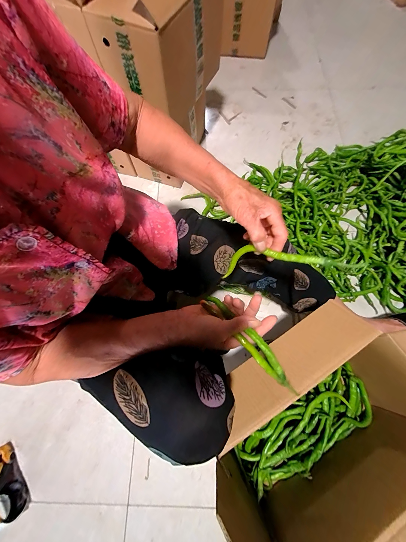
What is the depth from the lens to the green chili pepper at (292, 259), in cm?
32.4
